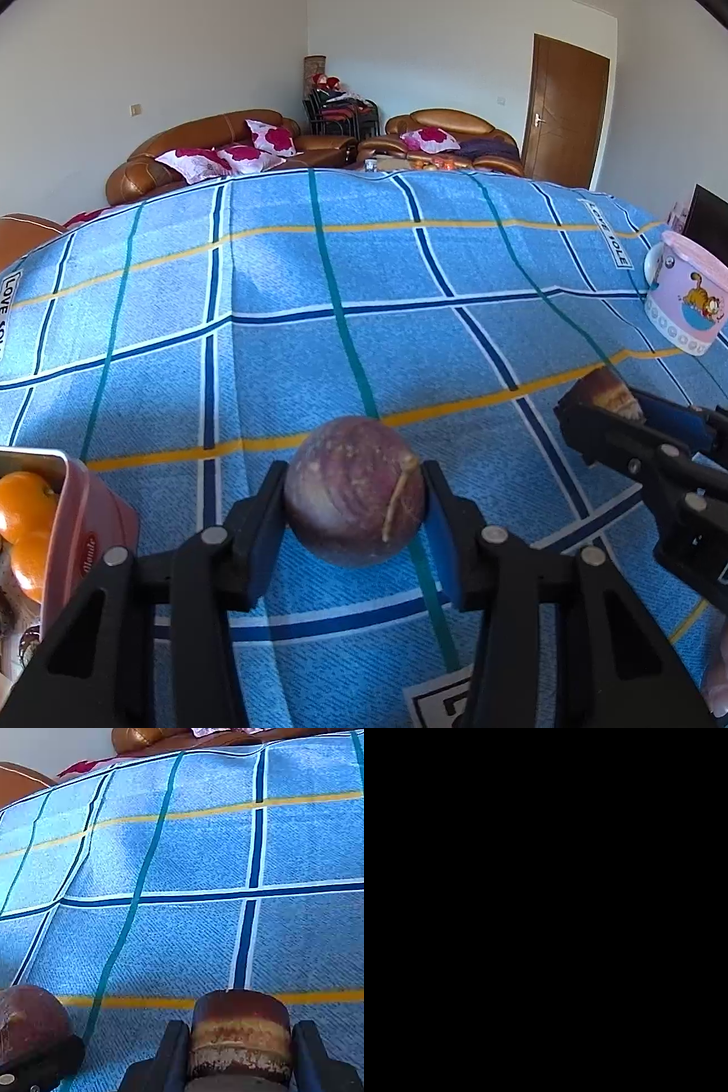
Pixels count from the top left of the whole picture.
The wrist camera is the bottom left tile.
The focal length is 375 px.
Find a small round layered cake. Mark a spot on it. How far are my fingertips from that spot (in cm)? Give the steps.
Where the fingertips would meet: pixel (240, 1037), depth: about 12.9 cm
Small round layered cake: pixel (239, 1032), depth: about 10.3 cm
Forward = object depth - fingertip depth = 10.3 - 12.9 = -2.6 cm
Right of the fingertips: about 0.0 cm
Down from the fingertips: about -0.9 cm
Total distance = sqrt(forward^2 + right^2 + down^2) = sqrt((-2.6)^2 + 0.0^2 + (-0.9)^2) = 2.8 cm
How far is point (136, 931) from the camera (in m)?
0.22
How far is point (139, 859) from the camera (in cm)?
25.7
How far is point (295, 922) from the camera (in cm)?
19.9
